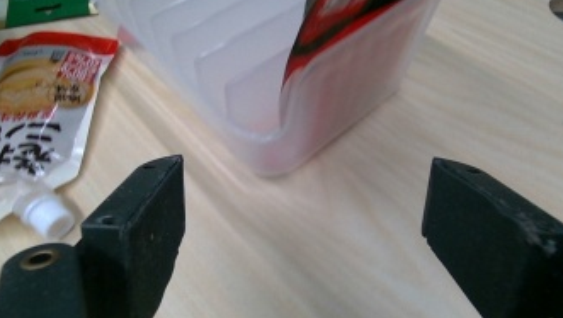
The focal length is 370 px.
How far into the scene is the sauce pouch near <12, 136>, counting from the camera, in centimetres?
Estimated at 21.6 centimetres.
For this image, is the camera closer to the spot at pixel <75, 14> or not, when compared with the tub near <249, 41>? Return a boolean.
False
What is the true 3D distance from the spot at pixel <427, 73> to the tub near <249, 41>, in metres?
I'd say 0.141 metres.
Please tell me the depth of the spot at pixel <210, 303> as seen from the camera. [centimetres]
The spot at pixel <210, 303> sits about 18.2 centimetres away.
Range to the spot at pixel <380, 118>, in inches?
Close to 9.7 inches.
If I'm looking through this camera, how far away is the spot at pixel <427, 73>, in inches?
10.6 inches or so.
